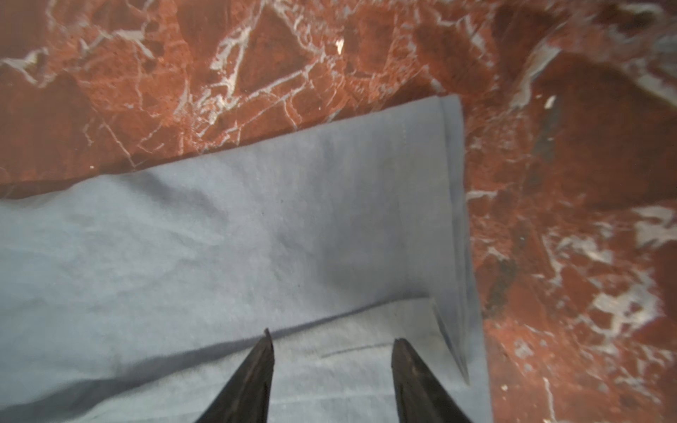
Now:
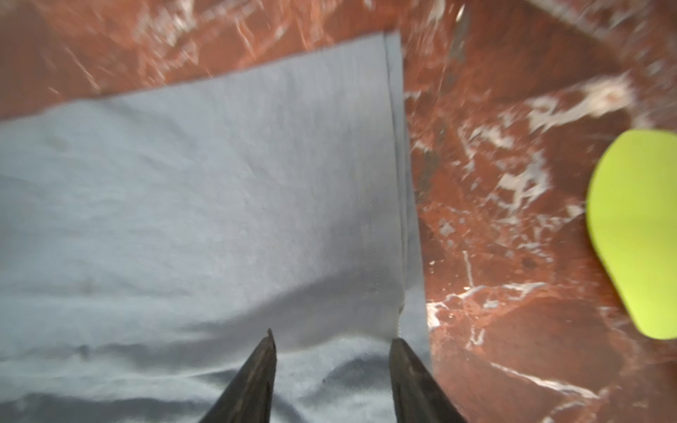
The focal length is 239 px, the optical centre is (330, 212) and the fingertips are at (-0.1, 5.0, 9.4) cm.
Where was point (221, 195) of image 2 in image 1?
[251, 272]
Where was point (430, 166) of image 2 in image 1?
[506, 277]
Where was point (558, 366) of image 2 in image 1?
out of view
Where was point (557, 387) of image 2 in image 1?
out of view
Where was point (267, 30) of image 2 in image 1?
[317, 112]
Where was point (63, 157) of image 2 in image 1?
[88, 233]
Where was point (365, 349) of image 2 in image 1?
out of view
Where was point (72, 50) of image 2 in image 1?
[110, 126]
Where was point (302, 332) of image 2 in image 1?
out of view
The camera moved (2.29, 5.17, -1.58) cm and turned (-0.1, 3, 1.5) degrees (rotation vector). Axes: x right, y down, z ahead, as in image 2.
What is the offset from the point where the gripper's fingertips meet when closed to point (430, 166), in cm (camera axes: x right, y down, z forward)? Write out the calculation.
Match in image 1: (506, 277)
Lens distortion: small
Without the rotation = (506, 277) rotated by (0.1, -3, -1.5) degrees = (489, 270)
Parallax in y = 270 - 166 = 104 px
Pixels from centre = 270 - 212 = 58 px
Depth = (focal length * move down - pixels from centre * move ahead) / parallax = (239 * 5.17 - 58 * (-1.58)) / 104 = (1235.63 - (-91.64)) / 104 = 1327.27 / 104 = 12.8 cm
Right of the camera ~ 5.4 cm
Down from the camera ~ -2.3 cm
From the fingertips = (right, down, depth) - fingertips = (5.4, -2.3, 12.8) - (-0.1, 5.0, 9.4) = (5.5, -7.3, 3.4) cm
Between the fingers? no
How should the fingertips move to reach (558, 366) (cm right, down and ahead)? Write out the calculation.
Match in image 1: out of view, so can't triangulate
Depth ~ 13.4 cm
Right of the camera ~ 12.9 cm
Down from the camera ~ 8.1 cm
From the fingertips = (right, down, depth) - fingertips = (12.9, 8.1, 13.4) - (-0.1, 5.0, 9.4) = (13.0, 3.1, 4.0) cm
Between the fingers? no
